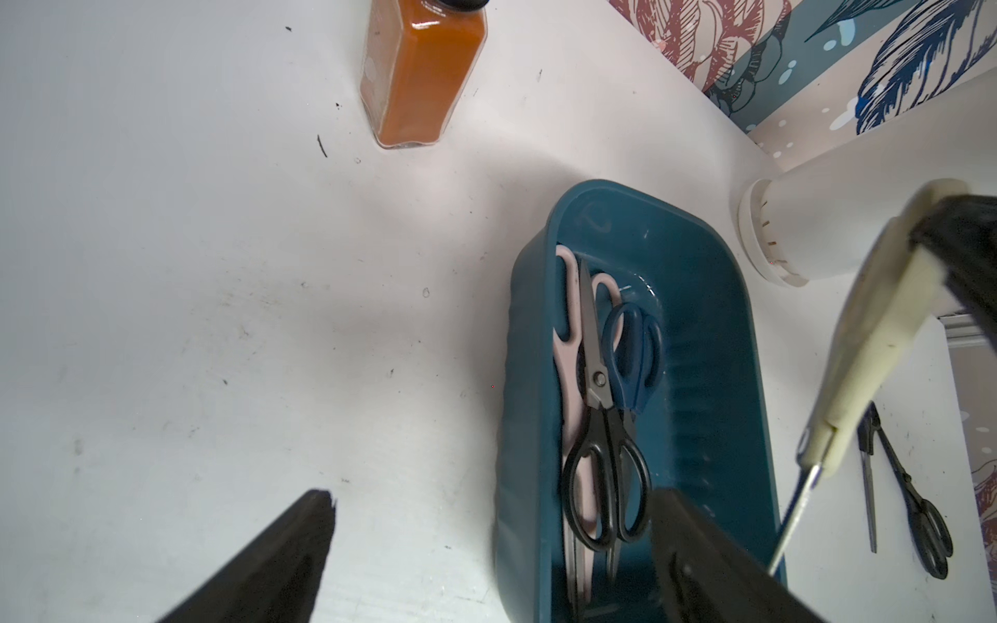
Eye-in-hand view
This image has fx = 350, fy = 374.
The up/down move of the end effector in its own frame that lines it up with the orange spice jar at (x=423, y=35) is 117 millimeters up.
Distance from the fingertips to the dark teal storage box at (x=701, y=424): 210 millimeters.
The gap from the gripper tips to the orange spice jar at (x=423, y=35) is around 169 millimeters.
